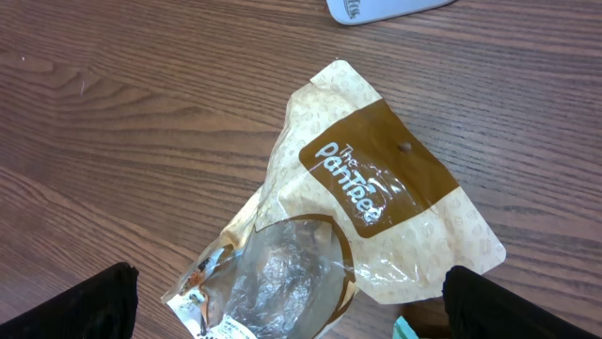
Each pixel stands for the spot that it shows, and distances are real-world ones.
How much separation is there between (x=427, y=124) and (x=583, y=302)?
0.454ft

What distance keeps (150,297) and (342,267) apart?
0.191 meters

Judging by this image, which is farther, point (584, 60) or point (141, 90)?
point (141, 90)

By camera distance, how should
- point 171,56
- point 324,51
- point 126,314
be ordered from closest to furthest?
point 126,314 → point 324,51 → point 171,56

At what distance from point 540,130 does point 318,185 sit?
14.3cm

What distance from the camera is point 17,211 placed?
32.2cm

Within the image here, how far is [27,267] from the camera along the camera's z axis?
315 millimetres

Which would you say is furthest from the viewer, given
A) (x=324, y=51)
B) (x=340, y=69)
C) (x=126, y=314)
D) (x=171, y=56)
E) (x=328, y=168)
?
(x=171, y=56)

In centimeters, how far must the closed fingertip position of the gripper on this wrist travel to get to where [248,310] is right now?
11.6

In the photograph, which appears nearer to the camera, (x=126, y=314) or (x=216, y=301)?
(x=126, y=314)

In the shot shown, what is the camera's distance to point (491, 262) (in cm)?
15.7

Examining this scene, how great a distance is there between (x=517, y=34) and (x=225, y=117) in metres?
0.214

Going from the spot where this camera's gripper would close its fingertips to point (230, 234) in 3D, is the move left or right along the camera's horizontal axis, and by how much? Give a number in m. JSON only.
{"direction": "left", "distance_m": 0.052}

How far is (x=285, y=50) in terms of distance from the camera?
0.239m

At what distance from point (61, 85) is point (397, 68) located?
326mm

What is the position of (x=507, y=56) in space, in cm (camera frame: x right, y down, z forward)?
(13.4, -7.1, 19.4)

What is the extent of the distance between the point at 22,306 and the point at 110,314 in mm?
356

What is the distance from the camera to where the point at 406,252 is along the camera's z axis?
0.546 ft

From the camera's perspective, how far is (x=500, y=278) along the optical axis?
0.628 feet

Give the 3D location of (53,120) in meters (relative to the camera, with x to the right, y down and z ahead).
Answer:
(-0.253, -0.049, 0.311)

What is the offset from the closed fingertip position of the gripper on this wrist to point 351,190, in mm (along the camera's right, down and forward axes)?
(30, -22, 77)

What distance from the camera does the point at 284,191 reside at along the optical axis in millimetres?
181

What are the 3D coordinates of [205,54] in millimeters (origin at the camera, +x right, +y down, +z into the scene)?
(-80, -97, 260)

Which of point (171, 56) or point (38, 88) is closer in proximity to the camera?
point (171, 56)

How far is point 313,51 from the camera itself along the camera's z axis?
9.14 inches

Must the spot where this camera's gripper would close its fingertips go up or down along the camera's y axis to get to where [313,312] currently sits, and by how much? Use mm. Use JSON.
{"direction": "down", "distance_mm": 53}

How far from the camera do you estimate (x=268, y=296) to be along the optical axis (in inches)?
7.39
